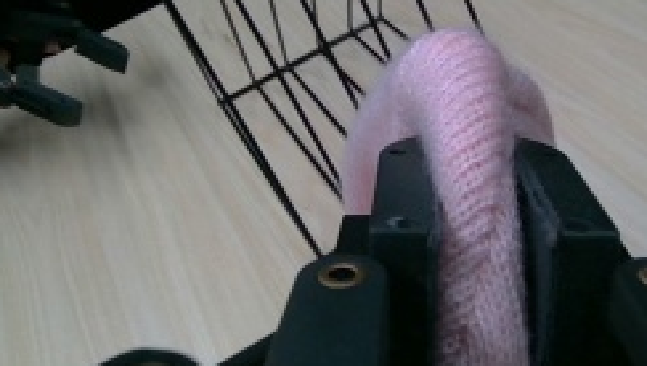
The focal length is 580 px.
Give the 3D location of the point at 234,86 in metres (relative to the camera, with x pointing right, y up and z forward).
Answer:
(-0.073, 0.082, 0.497)

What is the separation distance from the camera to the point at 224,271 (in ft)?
1.255

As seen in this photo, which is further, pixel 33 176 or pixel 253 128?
pixel 33 176

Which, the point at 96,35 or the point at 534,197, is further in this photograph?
the point at 96,35

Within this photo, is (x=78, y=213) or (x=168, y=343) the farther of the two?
(x=78, y=213)

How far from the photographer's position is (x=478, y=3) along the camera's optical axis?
48.0cm

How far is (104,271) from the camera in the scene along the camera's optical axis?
412 mm

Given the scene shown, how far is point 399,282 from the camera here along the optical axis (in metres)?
0.077

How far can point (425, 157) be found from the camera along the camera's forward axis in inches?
3.78

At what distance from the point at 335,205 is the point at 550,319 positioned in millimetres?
313

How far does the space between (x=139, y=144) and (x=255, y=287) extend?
0.600 feet

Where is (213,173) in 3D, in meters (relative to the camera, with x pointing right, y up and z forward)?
(-0.078, 0.008, 0.440)

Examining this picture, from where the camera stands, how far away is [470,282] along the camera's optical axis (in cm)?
8.2

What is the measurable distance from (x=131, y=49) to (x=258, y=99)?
176 mm

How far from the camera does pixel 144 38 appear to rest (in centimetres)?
58.4

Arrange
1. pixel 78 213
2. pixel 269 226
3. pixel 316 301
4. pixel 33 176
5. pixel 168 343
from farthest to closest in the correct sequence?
pixel 33 176 → pixel 78 213 → pixel 269 226 → pixel 168 343 → pixel 316 301

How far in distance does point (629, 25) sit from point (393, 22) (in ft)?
0.641

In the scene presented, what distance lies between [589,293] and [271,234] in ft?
1.067

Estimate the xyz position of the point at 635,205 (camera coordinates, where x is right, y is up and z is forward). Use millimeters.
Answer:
(187, -14, 324)

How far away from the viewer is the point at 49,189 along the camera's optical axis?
0.481m

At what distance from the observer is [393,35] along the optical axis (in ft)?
1.582

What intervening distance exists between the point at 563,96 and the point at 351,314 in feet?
1.230

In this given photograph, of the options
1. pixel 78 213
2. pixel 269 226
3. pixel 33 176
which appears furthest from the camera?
pixel 33 176
